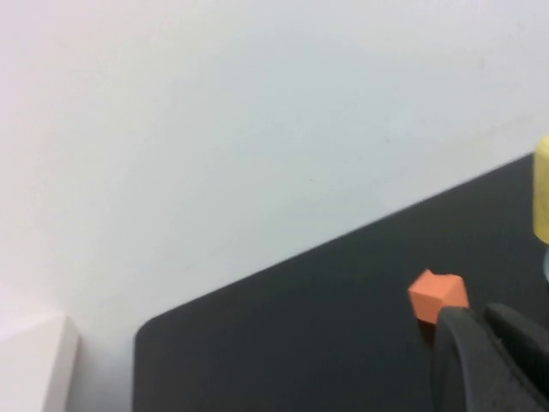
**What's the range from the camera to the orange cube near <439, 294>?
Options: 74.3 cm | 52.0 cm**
52.0 cm

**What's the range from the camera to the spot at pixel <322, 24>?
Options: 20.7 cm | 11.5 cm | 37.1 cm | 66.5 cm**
66.5 cm

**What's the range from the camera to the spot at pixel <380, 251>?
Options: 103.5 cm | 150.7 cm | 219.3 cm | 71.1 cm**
71.1 cm

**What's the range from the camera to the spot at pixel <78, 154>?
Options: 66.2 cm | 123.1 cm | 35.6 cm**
66.2 cm

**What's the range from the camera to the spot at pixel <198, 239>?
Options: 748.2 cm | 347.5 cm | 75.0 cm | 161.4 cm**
75.0 cm

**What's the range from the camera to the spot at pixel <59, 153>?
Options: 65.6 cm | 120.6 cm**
65.6 cm

